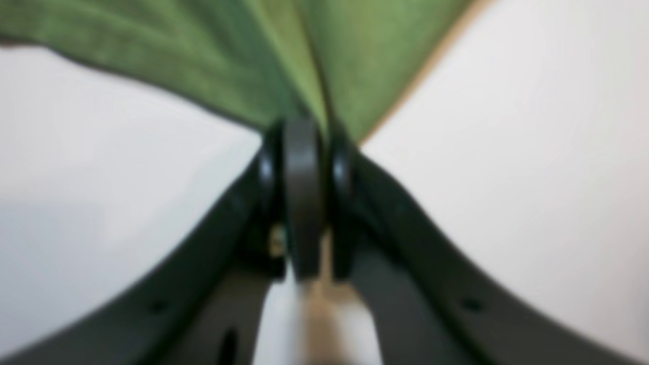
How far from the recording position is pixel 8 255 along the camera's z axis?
119 mm

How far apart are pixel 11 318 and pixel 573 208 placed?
0.191 metres

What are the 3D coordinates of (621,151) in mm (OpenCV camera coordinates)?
(102, -11, 133)

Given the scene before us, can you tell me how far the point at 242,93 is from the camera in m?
0.097

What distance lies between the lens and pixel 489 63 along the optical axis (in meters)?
0.122

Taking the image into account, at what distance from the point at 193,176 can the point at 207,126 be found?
0.055 feet

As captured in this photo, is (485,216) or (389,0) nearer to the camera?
(389,0)

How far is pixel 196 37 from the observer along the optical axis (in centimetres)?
9.4

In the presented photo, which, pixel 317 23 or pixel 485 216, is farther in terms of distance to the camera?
pixel 485 216

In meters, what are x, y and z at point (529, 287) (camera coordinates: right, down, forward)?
(0.074, 0.038, 0.141)

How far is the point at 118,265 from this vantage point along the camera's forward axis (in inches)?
4.85

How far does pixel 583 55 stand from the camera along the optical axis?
0.124 m

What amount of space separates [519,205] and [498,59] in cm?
5.0

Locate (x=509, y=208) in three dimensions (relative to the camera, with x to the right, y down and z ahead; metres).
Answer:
(0.063, 0.009, 0.133)

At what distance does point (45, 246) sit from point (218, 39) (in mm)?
87

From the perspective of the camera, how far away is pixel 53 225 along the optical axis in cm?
11.9

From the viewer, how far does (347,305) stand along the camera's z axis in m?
0.135

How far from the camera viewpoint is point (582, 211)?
136mm

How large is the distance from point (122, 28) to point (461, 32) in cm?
9.7
